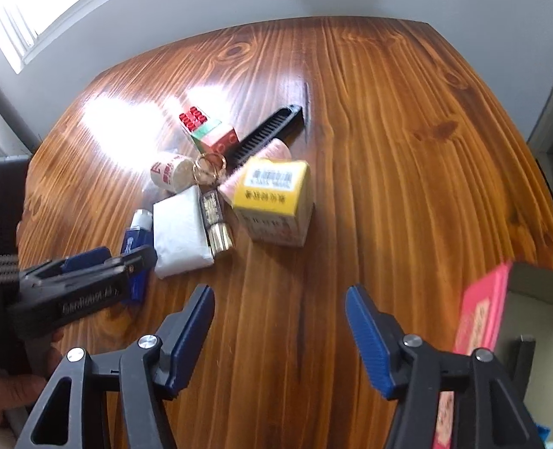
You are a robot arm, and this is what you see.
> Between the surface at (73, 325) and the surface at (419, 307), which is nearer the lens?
The nearer one is the surface at (419, 307).
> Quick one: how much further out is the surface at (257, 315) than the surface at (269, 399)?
Depth difference is 1.3 inches.
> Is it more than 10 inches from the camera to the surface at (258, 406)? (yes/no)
no
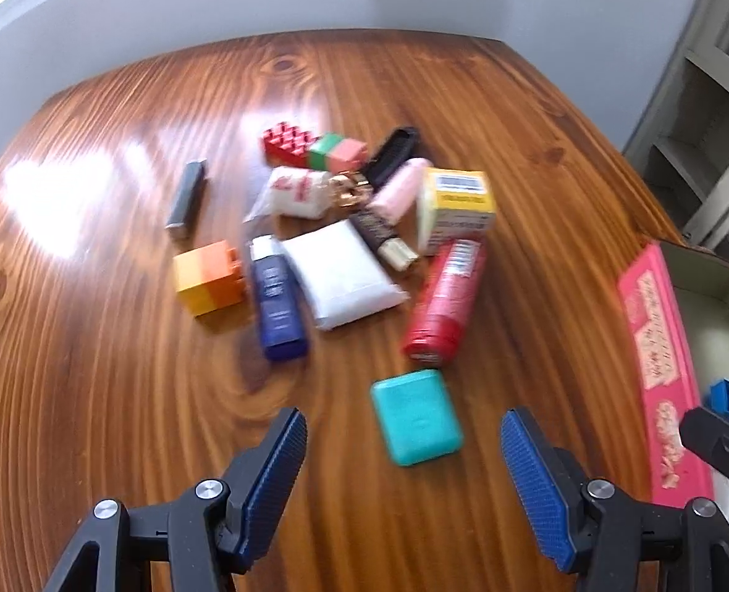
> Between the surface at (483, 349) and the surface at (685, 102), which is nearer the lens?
The nearer one is the surface at (483, 349).
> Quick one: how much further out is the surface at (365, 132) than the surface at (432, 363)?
Depth difference is 5.8 inches.
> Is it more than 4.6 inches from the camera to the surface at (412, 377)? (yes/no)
yes
